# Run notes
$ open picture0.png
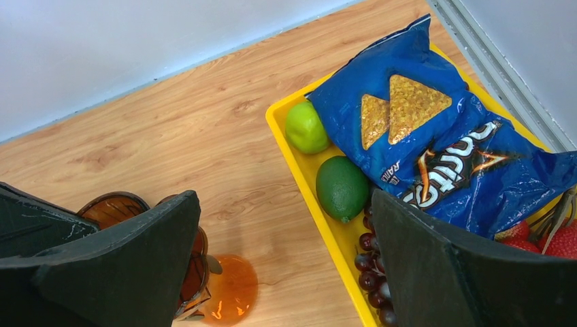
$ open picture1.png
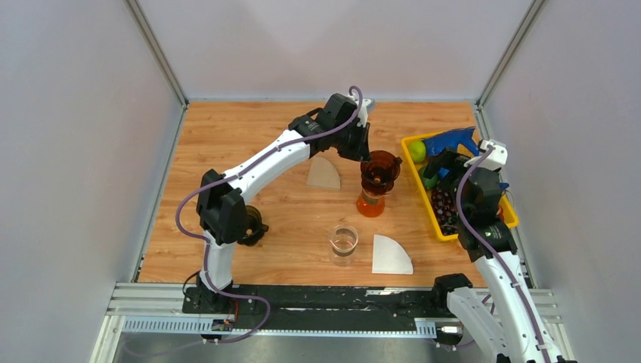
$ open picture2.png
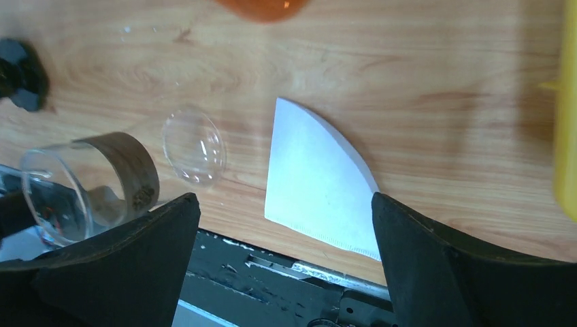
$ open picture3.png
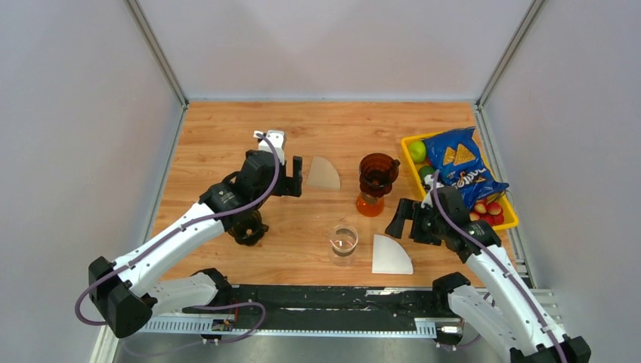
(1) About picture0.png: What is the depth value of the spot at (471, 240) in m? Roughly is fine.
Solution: Estimated at 0.08 meters.
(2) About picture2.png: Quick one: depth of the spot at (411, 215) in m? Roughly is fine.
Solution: Somewhere near 0.10 meters.
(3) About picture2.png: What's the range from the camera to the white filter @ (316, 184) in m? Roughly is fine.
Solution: The white filter @ (316, 184) sits about 0.25 meters away.
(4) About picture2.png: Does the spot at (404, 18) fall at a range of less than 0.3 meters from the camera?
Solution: yes
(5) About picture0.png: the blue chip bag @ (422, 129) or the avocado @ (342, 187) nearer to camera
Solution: The blue chip bag is closer.
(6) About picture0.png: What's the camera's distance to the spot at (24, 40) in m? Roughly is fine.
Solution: Maybe 0.54 meters.
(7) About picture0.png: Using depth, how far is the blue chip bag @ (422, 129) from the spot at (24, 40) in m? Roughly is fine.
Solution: roughly 0.70 meters
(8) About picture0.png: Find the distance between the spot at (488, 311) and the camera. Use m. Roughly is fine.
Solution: The camera is 0.06 meters from the spot at (488, 311).
